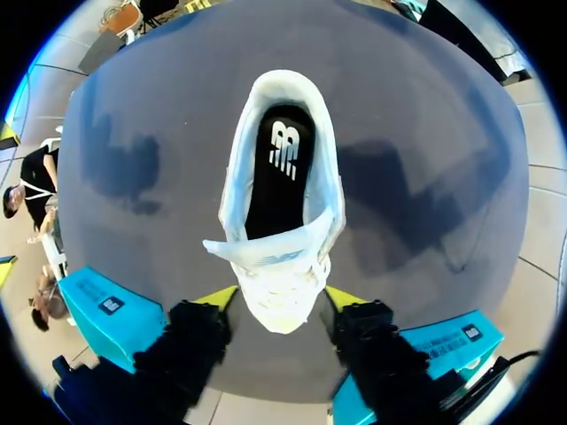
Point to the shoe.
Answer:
(283, 300)

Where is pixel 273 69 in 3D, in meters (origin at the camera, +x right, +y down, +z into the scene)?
(-0.012, -0.206, 0.202)

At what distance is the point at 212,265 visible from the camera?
26.0 cm

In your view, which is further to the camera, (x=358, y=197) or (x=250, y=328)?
(x=250, y=328)

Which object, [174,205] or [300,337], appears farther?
[300,337]

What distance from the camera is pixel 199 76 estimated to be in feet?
0.693

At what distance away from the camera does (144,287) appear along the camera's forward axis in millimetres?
291

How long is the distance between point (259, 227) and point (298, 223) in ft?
0.147

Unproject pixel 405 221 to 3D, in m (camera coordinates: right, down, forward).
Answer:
(0.173, 0.007, 0.222)

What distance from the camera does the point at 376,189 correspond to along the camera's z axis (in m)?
0.219

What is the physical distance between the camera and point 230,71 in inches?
8.15

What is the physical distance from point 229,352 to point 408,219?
402mm

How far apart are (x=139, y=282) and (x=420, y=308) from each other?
55.5 centimetres

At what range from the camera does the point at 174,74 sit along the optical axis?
0.696 feet

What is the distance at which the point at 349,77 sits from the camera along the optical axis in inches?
7.65

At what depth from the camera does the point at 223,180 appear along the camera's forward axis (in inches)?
9.32

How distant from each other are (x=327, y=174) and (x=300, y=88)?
70 millimetres

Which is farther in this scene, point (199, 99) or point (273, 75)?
point (199, 99)
